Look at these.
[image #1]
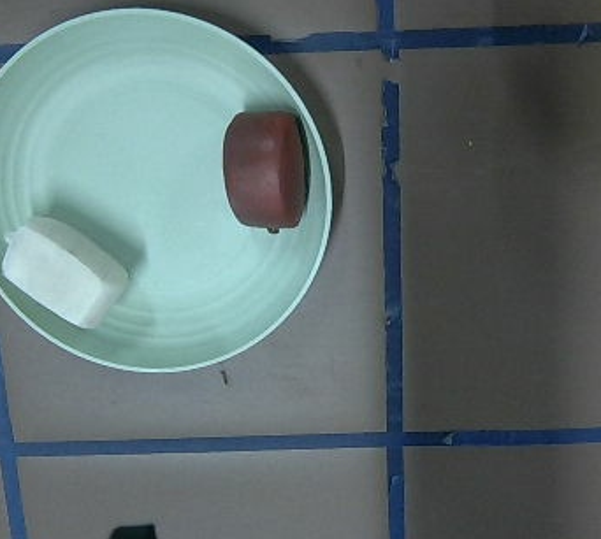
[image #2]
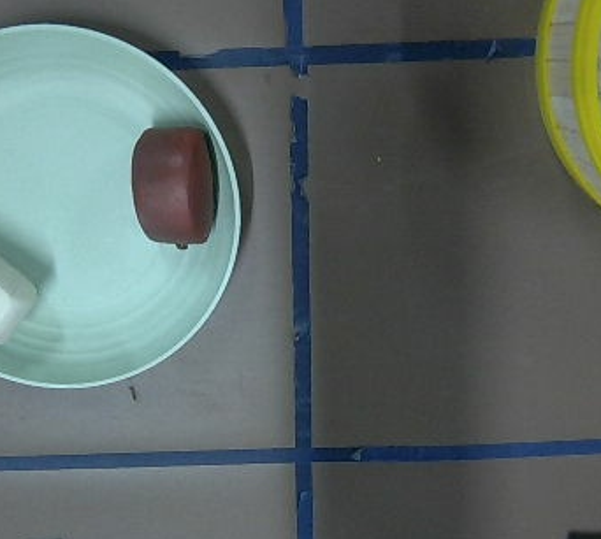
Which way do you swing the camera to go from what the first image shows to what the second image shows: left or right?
right
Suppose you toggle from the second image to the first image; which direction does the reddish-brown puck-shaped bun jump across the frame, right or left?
right
